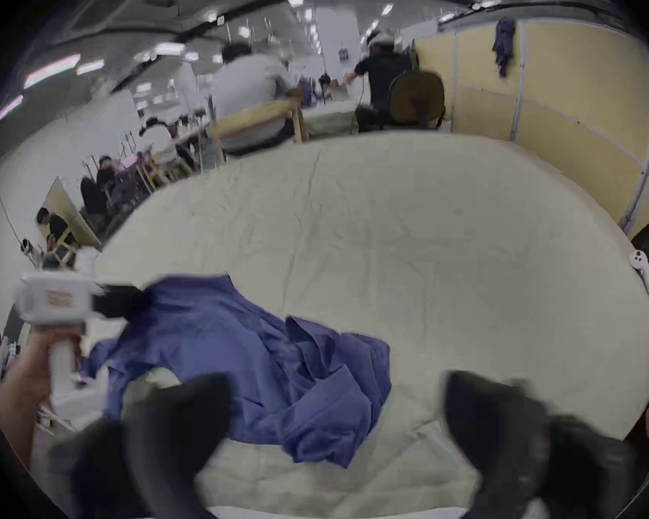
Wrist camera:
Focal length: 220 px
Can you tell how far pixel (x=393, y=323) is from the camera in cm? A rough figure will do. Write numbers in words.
twenty-four centimetres
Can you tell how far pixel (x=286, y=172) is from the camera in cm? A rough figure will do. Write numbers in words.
sixty-three centimetres
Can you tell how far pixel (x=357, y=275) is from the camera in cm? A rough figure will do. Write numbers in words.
thirty centimetres
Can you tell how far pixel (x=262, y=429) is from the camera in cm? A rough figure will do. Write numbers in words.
sixteen centimetres
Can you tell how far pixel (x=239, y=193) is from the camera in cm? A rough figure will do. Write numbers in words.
fifty-nine centimetres
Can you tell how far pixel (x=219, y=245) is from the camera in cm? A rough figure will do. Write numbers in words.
forty-two centimetres
